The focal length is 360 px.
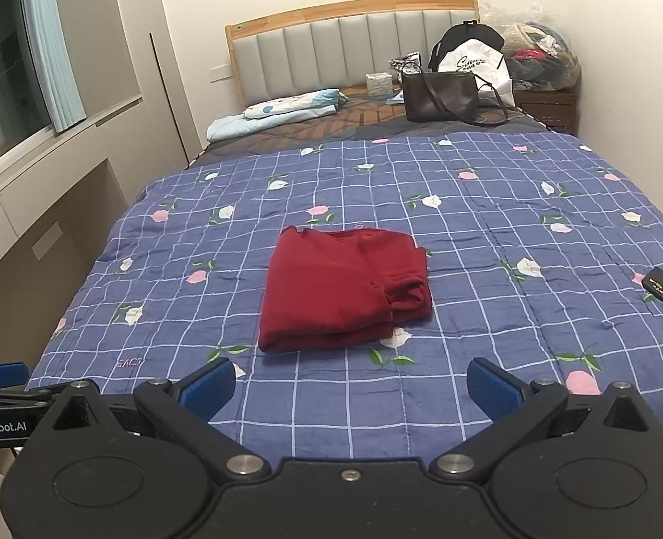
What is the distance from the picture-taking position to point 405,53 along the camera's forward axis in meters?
1.793

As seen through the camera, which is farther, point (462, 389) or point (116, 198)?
point (116, 198)

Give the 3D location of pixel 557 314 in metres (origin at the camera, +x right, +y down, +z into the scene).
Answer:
(0.350, 0.069, 0.476)

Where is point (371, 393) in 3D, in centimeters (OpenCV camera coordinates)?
(5.1, 16.2, 44.9)

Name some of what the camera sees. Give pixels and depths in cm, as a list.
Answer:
- white bag (474,64): 138.8 cm

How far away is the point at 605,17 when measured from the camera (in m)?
1.168

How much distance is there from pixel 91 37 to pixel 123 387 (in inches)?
84.05

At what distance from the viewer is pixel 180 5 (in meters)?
1.807

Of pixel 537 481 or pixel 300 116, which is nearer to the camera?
pixel 537 481

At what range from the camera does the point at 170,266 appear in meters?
0.789

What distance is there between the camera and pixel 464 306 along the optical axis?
1.745ft

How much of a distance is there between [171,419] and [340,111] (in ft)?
5.807

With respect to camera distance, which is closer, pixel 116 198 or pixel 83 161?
pixel 83 161

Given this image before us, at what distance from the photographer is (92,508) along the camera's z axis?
3.8cm

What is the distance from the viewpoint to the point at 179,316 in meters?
0.639

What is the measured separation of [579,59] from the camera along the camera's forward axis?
1595 mm

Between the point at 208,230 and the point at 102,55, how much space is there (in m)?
1.708

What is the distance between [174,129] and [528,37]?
2.288m
